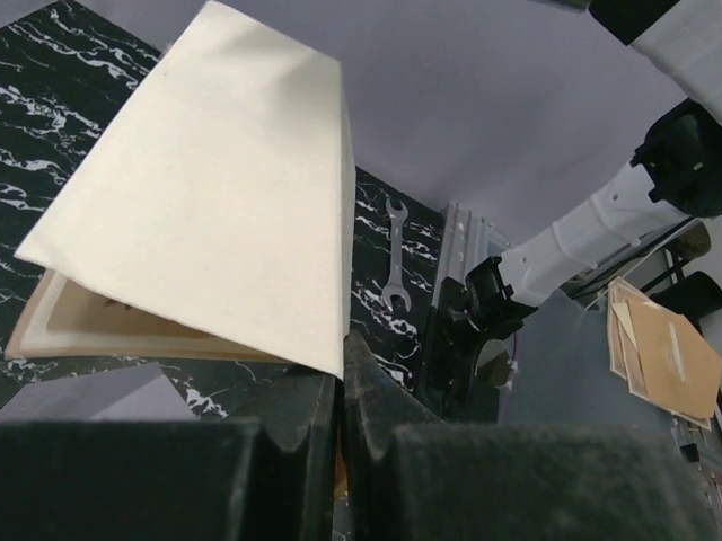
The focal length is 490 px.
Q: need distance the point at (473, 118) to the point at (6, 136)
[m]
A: Approximately 0.642 m.
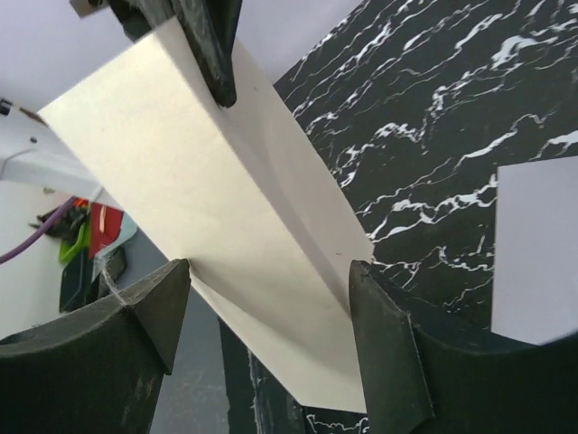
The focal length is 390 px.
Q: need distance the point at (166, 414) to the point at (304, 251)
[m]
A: Approximately 0.576 m.
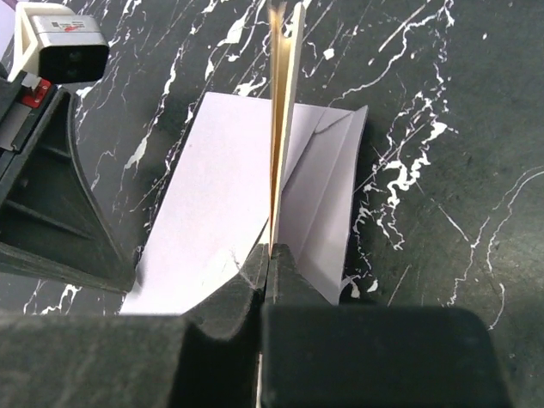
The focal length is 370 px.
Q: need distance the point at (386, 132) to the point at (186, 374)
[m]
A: Approximately 0.152 m.
